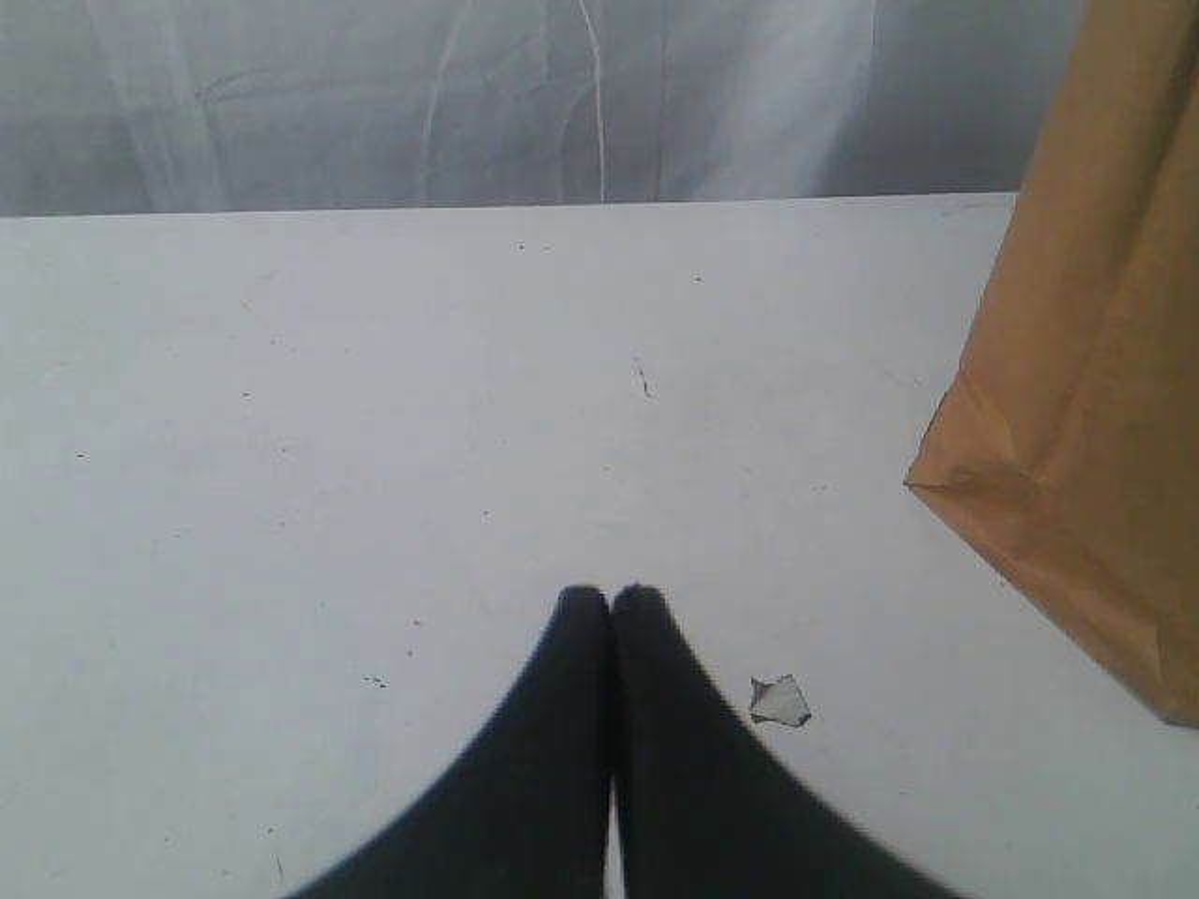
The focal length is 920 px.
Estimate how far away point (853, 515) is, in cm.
40.4
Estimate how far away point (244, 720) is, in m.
0.307
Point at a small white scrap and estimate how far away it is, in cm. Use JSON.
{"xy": [782, 703], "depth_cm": 31.6}
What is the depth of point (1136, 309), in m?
0.285
